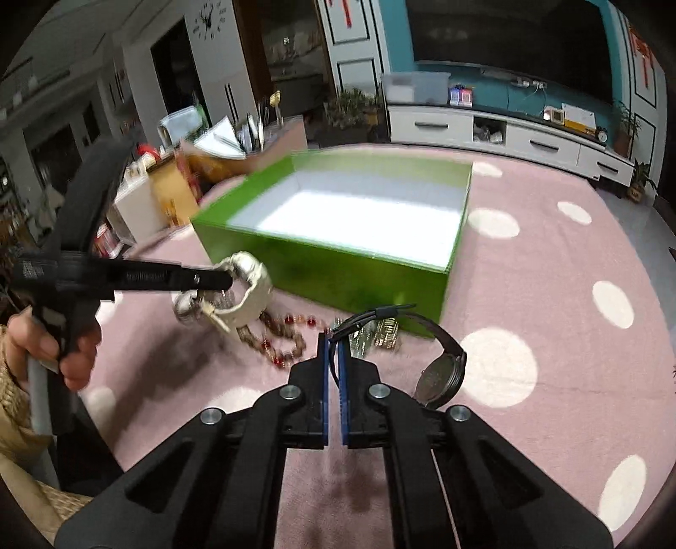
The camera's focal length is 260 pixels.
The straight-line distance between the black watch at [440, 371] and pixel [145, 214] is 54.4 centimeters.
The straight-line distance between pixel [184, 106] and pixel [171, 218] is 396.8 centimeters.
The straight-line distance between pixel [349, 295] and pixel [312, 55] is 432.0 centimeters.
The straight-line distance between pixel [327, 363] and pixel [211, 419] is 5.2 centimeters.
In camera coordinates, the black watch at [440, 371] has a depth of 12.5 centimeters.
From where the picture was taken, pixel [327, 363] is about 10.3 centimeters away.
